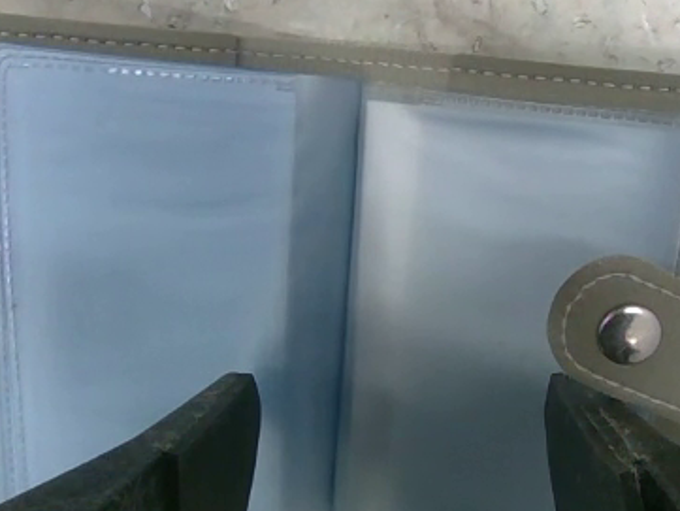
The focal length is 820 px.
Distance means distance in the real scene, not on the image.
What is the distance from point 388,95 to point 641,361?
0.227 feet

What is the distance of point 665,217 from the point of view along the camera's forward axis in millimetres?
145

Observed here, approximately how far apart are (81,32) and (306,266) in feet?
0.23

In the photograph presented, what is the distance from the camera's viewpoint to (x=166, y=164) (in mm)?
143

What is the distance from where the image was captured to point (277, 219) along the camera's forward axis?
142 mm

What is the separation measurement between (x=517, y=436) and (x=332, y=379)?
0.04 metres

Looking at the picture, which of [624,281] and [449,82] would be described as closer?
[624,281]

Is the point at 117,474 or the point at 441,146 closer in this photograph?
the point at 117,474

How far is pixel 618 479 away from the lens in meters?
0.09

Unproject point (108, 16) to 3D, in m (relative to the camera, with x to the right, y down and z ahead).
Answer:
(-0.046, -0.048, 0.173)

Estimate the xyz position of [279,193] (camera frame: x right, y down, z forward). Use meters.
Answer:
(-0.010, -0.010, 0.140)

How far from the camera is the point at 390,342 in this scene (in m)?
0.15

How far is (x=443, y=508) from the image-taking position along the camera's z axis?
0.518 feet

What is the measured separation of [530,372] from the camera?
14.9 centimetres

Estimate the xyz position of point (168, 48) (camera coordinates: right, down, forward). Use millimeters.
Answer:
(-34, -41, 170)

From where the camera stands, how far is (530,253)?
147mm

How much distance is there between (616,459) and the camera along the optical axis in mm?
96

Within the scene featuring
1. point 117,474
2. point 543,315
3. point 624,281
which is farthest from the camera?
point 543,315

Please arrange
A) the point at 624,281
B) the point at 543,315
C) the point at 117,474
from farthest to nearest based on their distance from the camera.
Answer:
1. the point at 543,315
2. the point at 624,281
3. the point at 117,474

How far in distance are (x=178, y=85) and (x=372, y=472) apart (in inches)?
3.18

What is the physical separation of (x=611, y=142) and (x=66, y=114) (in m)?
0.10

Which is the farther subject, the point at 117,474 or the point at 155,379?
the point at 155,379

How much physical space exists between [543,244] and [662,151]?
0.03 metres
